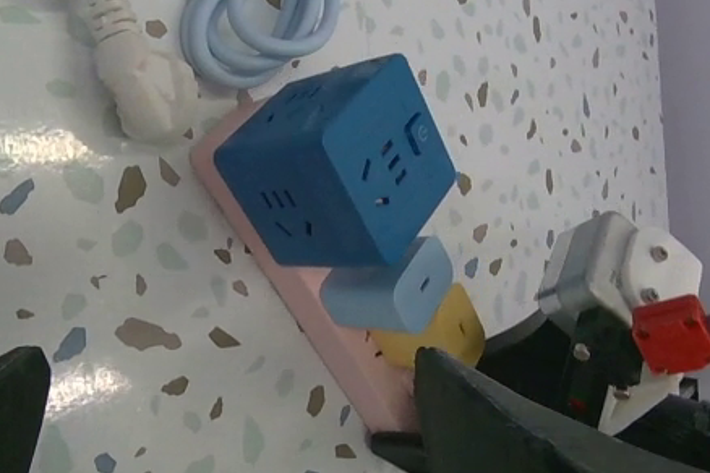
**If the gripper slid straight sideways into the pink socket strip @ (376, 387), which side of the pink socket strip @ (376, 387), as the camera sees it, would take the hit, right or left?
[A] right
[B] left**
[B]

**If objects in the photo were listed from top to bottom, which of the blue plug @ (399, 297) or the pink socket strip @ (376, 387) would come earlier?
[A] the pink socket strip
[B] the blue plug**
[B]

**From the camera's view, which side of the gripper is the blue plug @ (399, 297) not on, left or right?
[A] right
[B] left**
[B]

